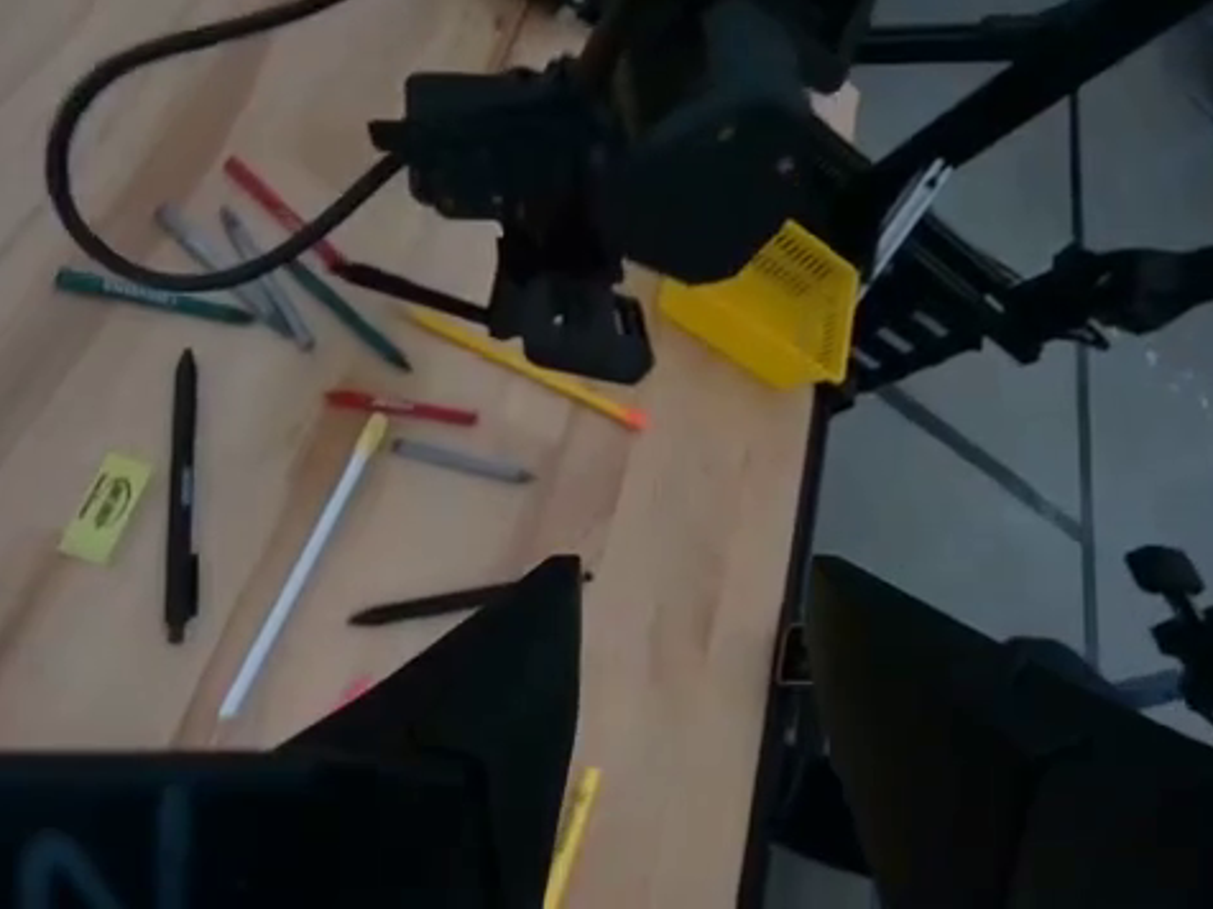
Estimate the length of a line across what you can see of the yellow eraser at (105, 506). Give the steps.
Physical size: about 5.0 cm
Edge pixels: (80, 557), (130, 457)
Size in the image = sqrt((130 - 80)^2 + (557 - 457)^2) = 112 px
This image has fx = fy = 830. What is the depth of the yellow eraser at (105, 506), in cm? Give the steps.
Distance = focal length * physical size / size in the image = 830 * 5.0 / 112 = 37.1 cm
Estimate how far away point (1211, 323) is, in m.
3.64
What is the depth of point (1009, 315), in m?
0.86
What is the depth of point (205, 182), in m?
0.45
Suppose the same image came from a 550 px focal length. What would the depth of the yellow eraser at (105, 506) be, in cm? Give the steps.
Distance = focal length * physical size / size in the image = 550 * 5.0 / 112 = 24.6 cm
